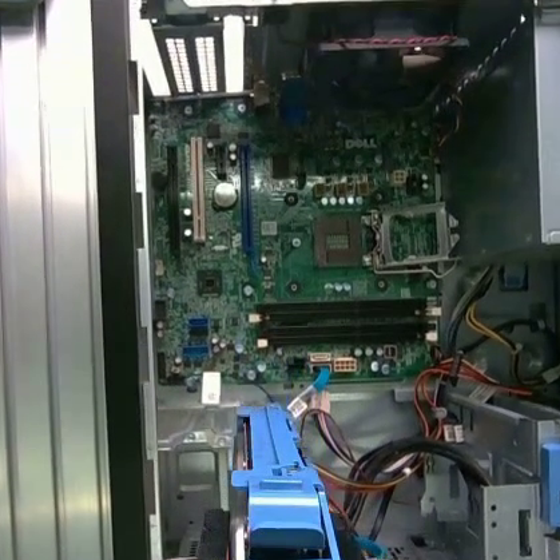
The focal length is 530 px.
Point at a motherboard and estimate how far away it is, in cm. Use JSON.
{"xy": [304, 237], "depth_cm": 44.9}
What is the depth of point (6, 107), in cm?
46.4
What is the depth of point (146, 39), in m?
0.350
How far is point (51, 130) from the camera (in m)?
0.465
